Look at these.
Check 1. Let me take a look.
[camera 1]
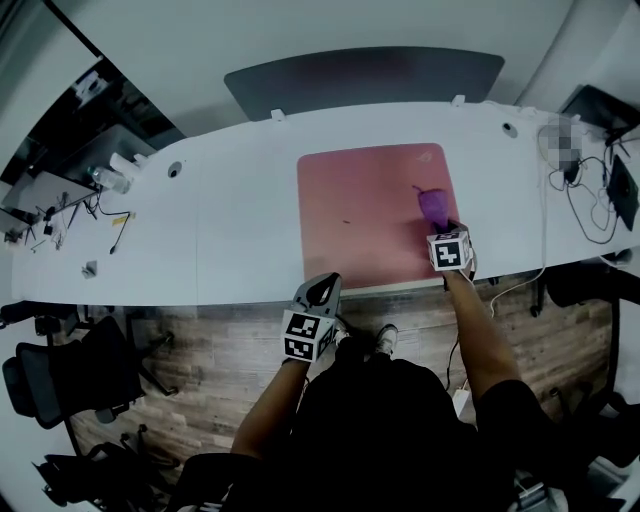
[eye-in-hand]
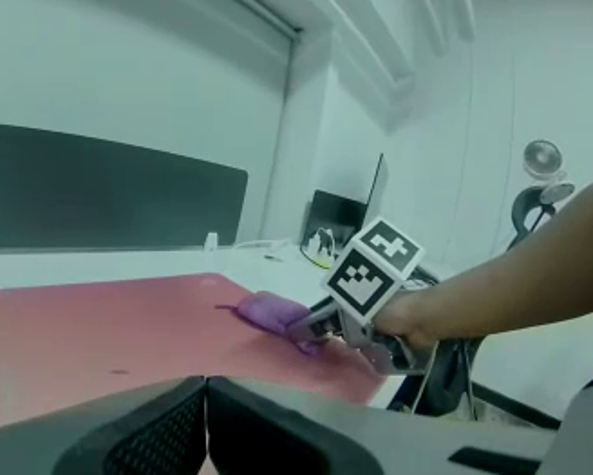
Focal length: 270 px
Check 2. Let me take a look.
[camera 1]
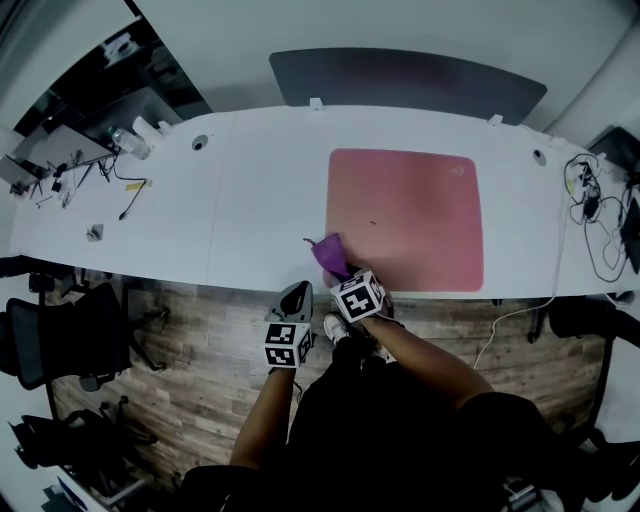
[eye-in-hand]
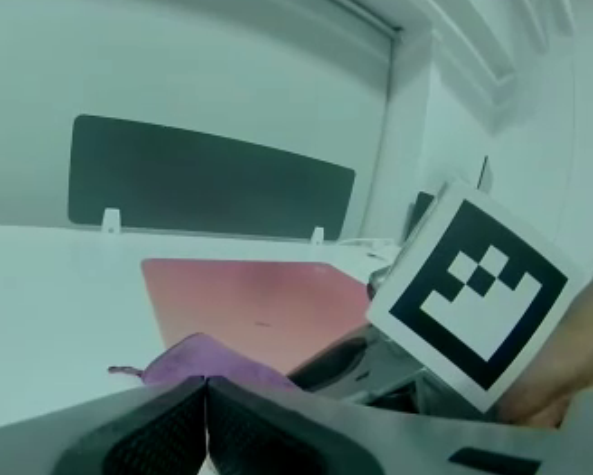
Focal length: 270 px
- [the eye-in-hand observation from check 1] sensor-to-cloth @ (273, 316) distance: 0.392m
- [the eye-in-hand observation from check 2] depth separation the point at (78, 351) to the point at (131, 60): 0.441m
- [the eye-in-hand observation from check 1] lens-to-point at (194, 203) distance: 0.665m
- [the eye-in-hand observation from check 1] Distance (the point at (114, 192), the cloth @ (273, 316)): 0.412m
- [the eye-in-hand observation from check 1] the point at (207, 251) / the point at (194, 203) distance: 0.150m
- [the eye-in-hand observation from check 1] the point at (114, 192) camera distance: 0.478m
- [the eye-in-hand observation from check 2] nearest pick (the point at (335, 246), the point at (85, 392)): the point at (85, 392)
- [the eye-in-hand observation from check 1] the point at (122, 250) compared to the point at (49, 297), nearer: the point at (49, 297)
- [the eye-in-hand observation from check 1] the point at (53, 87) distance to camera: 0.476m
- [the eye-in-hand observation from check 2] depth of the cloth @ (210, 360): 0.192m
